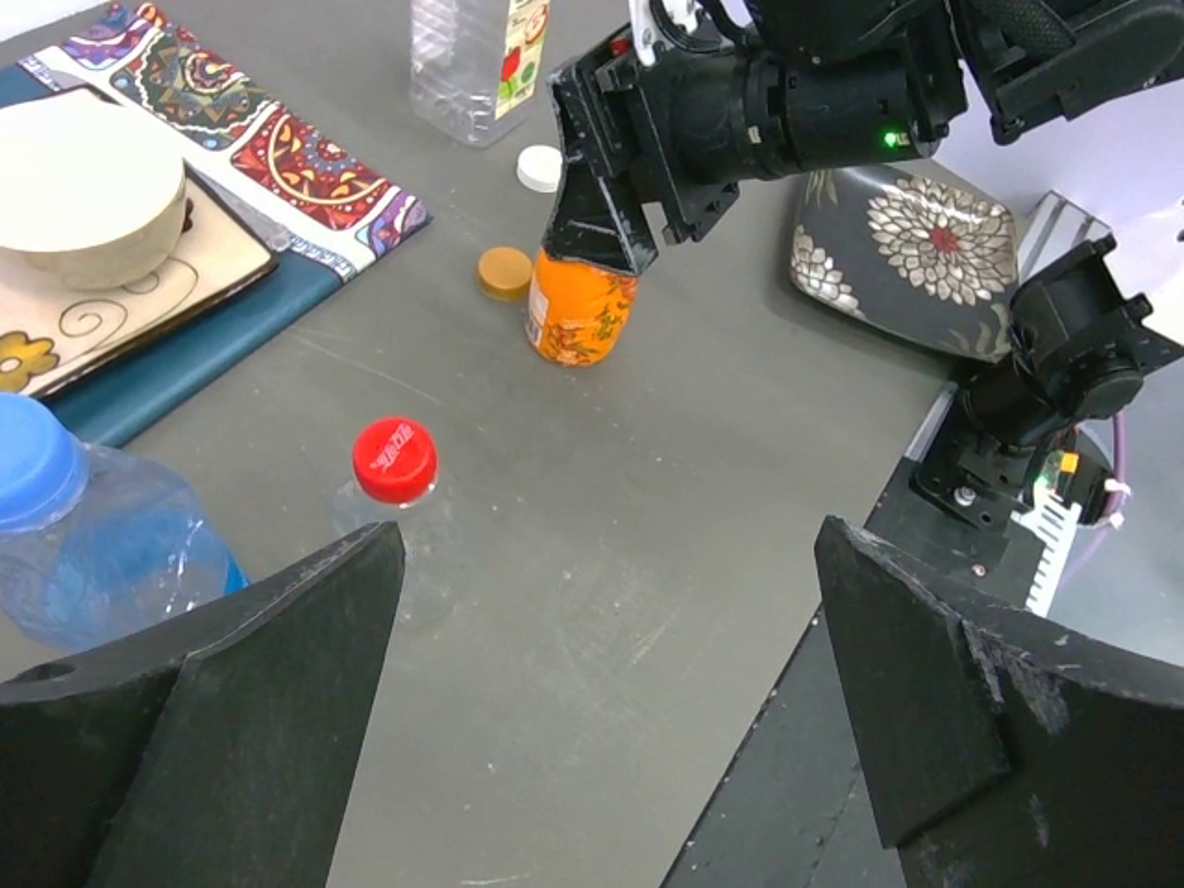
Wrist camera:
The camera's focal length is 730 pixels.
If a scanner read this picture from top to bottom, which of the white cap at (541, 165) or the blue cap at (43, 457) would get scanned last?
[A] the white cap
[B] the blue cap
B
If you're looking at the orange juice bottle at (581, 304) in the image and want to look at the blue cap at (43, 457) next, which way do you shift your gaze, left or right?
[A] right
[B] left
B
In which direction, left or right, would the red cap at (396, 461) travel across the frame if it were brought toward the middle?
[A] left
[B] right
B
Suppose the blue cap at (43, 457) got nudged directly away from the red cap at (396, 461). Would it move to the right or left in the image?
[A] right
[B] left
B
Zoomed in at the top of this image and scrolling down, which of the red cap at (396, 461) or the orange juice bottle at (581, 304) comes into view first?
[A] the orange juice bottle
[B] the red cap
A
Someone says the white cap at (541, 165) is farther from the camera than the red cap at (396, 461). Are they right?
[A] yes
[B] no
A
